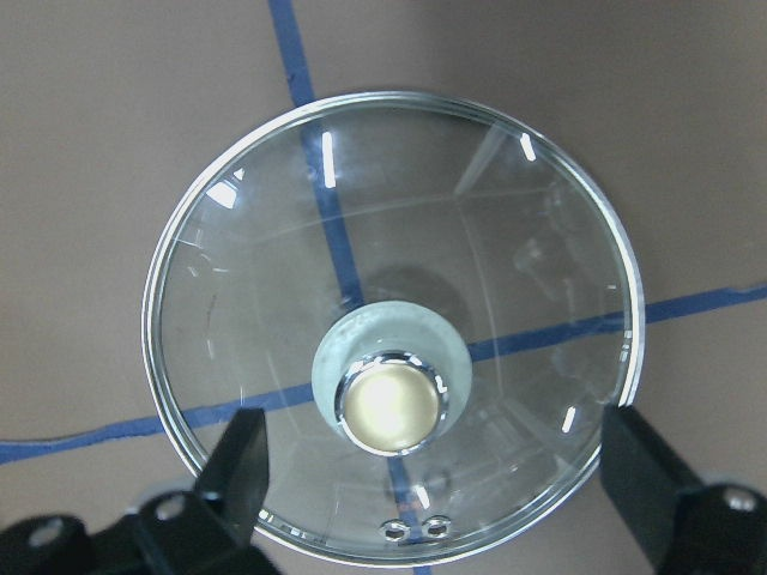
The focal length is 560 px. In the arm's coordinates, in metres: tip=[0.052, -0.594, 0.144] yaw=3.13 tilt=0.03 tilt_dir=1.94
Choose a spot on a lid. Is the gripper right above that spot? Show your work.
Lid: at (392, 272)
Going straight down, the gripper lands at: (424, 350)
Gap right in the image ≈ -0.012 m
Gap up in the image ≈ 0.019 m
Image right, in the arm's axes = (cos(yaw), sin(yaw)) = (cos(3.13), sin(3.13)) = (-1.000, 0.012)
Image up, in the arm's axes = (-sin(yaw), cos(yaw)) = (-0.012, -1.000)
Move = gap right × image right + gap up × image up = -0.012 × (-1.000, 0.012) + 0.019 × (-0.012, -1.000) = (0.012, -0.019) m
Goal = tip + move = (0.052, -0.594) + (0.012, -0.019) = (0.064, -0.613) m
Distance to move = √(0.012² + (-0.019)²) = 0.022 m
Lined up (within 0.02 m)? 0.022 ≥ 0.02, so no
